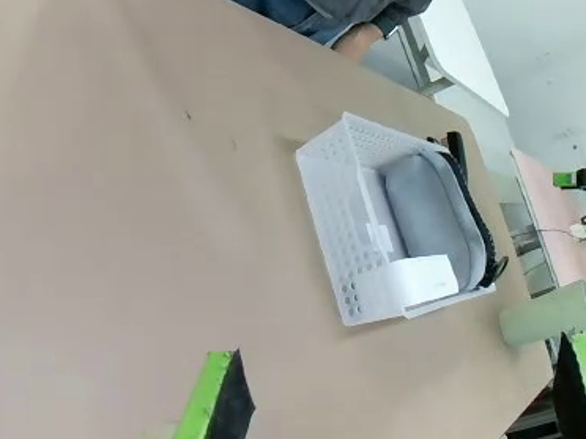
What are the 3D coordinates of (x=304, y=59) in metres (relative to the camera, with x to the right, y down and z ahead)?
(0.013, -0.203, 0.705)

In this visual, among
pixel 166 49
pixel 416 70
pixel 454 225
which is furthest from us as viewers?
pixel 416 70

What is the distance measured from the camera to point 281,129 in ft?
1.98

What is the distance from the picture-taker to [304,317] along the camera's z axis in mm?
522

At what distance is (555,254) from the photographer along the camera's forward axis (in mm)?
2007

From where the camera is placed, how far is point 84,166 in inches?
15.20

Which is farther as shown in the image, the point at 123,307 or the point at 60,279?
the point at 123,307

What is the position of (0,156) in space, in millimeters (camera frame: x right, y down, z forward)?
(-188, -37, 333)

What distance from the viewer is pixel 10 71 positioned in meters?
0.36

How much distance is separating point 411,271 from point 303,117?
21.9 centimetres

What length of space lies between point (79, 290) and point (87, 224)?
0.155 feet

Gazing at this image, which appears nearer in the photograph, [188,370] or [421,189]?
[188,370]

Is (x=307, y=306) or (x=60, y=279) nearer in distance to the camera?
(x=60, y=279)

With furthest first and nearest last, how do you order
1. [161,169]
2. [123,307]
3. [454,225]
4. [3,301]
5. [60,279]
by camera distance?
[454,225] > [161,169] > [123,307] > [60,279] > [3,301]

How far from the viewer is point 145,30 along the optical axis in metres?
0.48

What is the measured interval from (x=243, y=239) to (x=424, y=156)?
32.7cm

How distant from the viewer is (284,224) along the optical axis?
549 millimetres

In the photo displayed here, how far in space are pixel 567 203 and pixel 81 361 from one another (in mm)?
2750

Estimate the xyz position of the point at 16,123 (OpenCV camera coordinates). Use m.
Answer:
(-0.186, -0.061, 0.349)

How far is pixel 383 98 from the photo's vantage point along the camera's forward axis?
85.9 cm

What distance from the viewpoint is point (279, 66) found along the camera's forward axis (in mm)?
646

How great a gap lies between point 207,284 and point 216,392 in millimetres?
319

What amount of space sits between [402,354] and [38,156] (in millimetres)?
451
